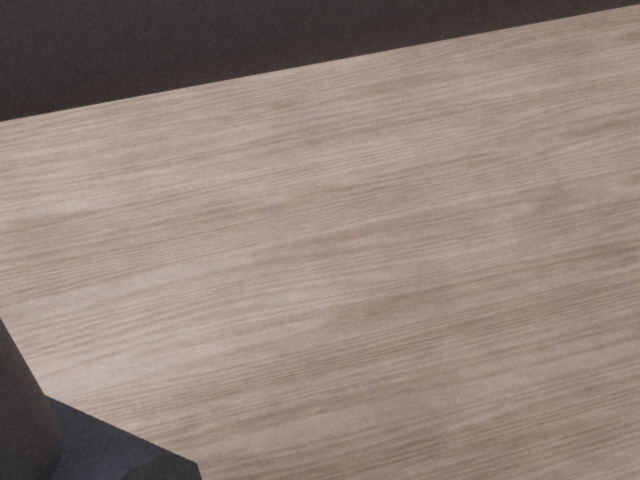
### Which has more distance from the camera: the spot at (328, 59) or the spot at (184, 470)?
the spot at (184, 470)

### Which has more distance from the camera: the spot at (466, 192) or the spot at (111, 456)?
the spot at (466, 192)

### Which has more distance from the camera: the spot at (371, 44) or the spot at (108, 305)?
the spot at (108, 305)

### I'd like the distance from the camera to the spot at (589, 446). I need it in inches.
25.3 inches

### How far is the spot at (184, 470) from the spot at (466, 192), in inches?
14.0 inches

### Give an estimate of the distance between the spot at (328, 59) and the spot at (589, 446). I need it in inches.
12.3 inches

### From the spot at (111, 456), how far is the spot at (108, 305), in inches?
11.0 inches

